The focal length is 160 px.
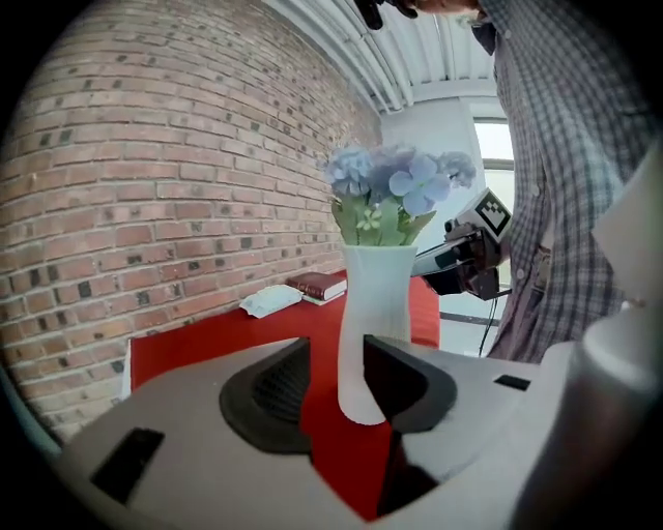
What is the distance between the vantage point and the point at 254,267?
56.3 centimetres

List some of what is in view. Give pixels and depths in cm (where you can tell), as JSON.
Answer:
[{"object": "brick wall", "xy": [156, 208]}, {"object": "white vase", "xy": [375, 312], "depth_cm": 14.4}]

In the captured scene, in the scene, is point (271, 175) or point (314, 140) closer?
point (271, 175)

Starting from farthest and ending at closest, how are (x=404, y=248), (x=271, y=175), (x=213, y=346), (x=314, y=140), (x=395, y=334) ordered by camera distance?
(x=314, y=140) → (x=271, y=175) → (x=213, y=346) → (x=395, y=334) → (x=404, y=248)

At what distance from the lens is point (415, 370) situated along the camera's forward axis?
2.44 inches

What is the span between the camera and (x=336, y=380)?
0.246 m

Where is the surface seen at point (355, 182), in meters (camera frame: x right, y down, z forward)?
(0.015, -0.057, 0.104)

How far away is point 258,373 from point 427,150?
2222 millimetres

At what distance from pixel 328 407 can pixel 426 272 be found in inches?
10.04

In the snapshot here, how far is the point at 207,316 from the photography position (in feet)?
1.378

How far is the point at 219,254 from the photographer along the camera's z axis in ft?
1.475

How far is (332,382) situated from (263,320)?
29.1 cm

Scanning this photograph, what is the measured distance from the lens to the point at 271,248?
621 millimetres

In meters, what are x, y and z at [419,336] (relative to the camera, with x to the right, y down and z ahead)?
(0.211, 0.187, 0.343)

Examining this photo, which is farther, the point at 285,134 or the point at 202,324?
the point at 285,134

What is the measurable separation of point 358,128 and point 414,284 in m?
1.379

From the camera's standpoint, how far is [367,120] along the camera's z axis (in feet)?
4.177

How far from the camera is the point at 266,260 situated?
1.983 feet
